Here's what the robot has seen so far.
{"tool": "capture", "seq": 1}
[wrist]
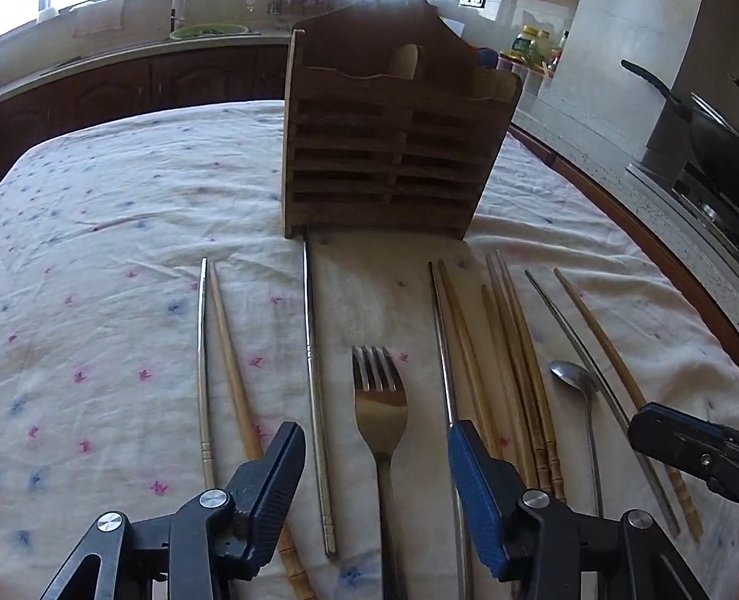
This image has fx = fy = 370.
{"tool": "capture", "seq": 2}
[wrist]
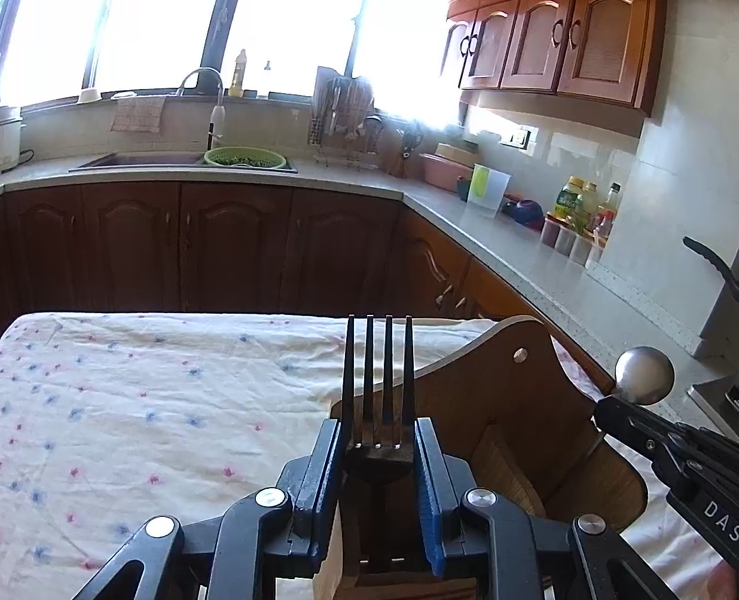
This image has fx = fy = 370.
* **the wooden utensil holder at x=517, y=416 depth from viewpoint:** 15.3 cm
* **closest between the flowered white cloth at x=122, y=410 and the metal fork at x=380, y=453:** the metal fork
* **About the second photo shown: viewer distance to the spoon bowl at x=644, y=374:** 14.8 cm
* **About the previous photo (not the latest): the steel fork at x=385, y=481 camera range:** 14.0 cm
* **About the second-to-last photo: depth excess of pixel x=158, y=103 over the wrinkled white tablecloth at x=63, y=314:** 79.9 cm
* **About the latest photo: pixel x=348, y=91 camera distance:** 130.9 cm
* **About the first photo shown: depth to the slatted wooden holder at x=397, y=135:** 21.4 cm
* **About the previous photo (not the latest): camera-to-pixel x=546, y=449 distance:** 16.0 cm
